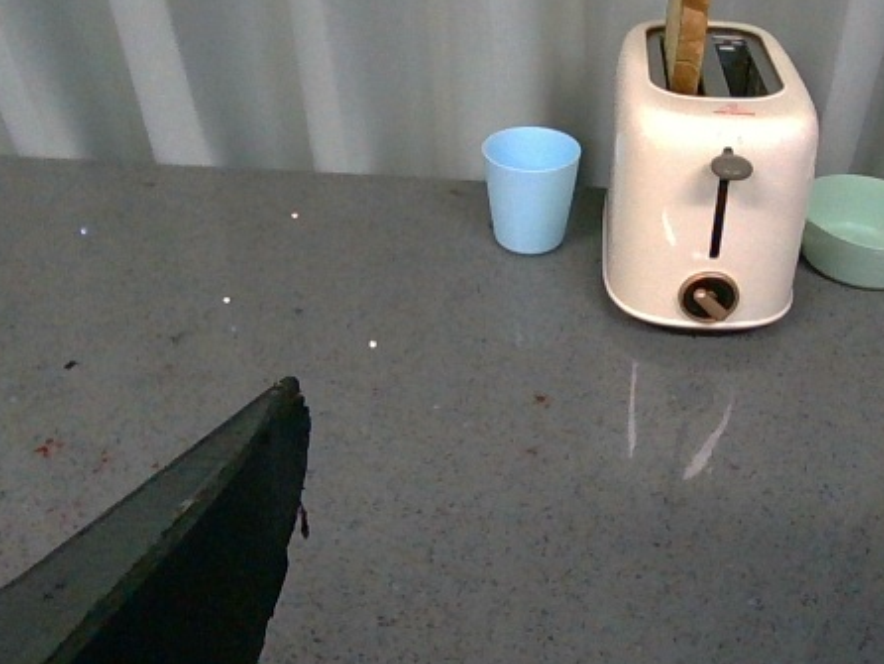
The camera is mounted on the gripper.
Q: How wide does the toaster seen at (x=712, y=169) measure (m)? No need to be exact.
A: 0.13 m.
